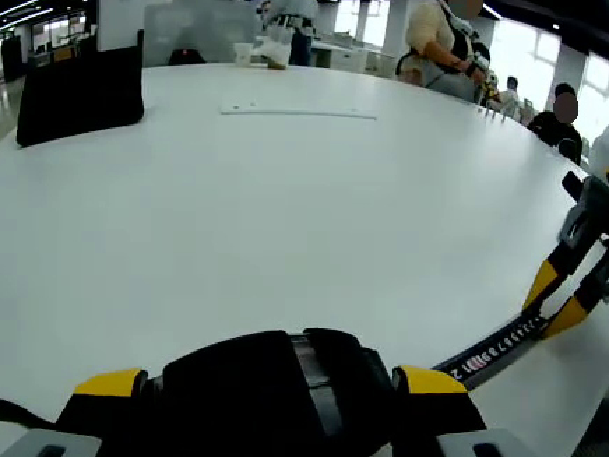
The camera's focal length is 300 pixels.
farther object (point 186,323 | point 320,53) = point 320,53
real distance point 228,171 to point 401,316 = 21.8 cm
range to point 228,171 = 29.8 cm
Euclidean point 186,323–point 157,55 = 105.8 cm
est. distance point 320,53 to point 314,382 = 355.1 cm
point 157,55 rearward offset from point 496,277 = 59.5 cm
